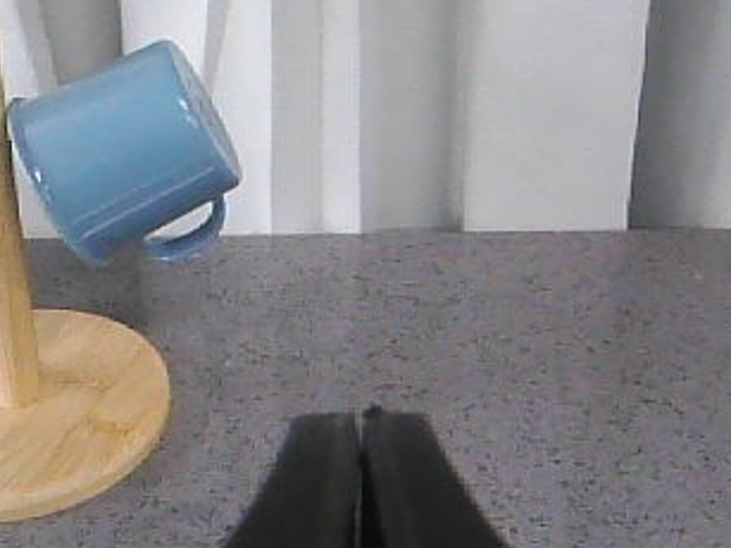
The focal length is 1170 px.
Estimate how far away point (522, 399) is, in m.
0.545
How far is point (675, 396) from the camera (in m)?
0.549
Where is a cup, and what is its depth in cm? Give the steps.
Location: (127, 148)
Opposite edges: (43, 203), (224, 129)
Size in pixels = √((224 - 43)² + (203 - 129)²) = 196 px
Actual size ≈ 7.5 cm
Distance = focal length · actual size / size in pixels = 1170 · 7.5 / 196 = 44.8 cm
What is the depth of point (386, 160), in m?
0.661
